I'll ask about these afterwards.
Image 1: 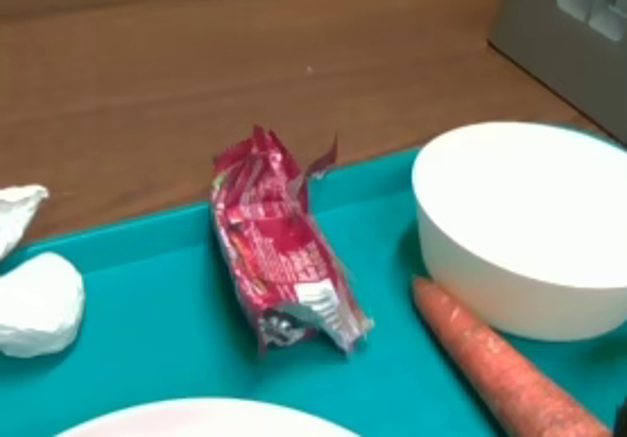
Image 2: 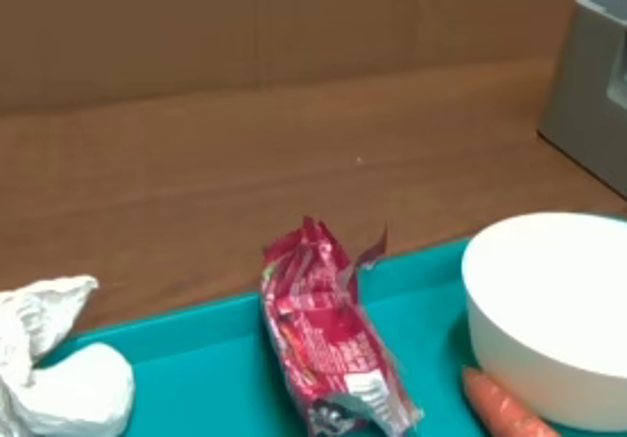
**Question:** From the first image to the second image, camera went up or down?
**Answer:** up

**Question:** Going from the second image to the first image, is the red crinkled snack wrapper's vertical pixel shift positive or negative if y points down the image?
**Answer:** negative

